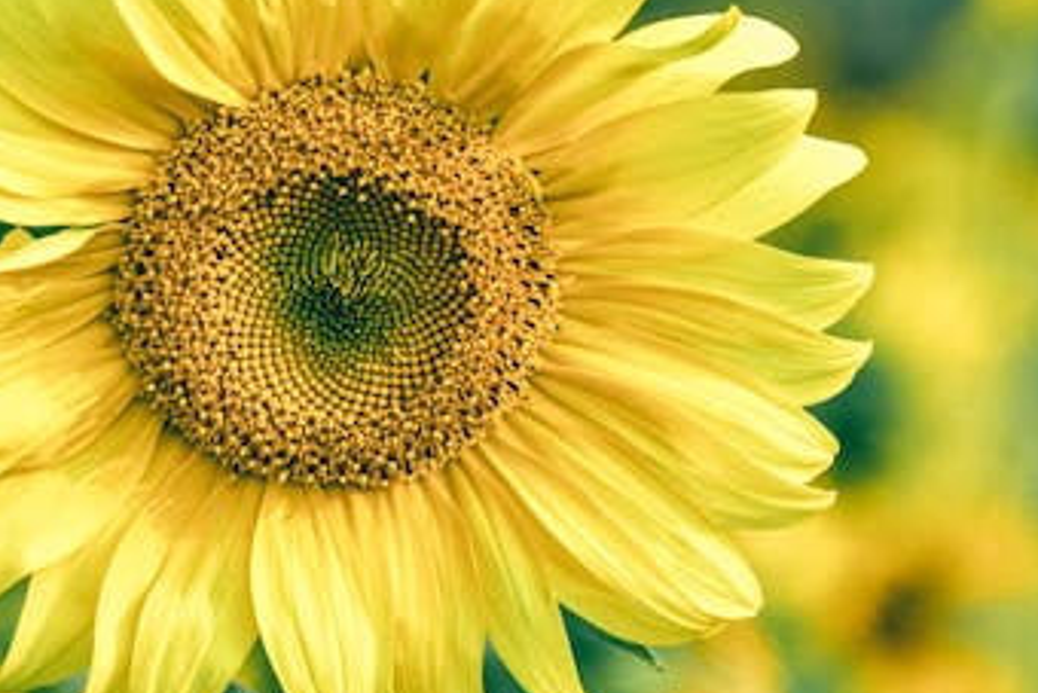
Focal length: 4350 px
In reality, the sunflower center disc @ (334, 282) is 7.3 cm wide.
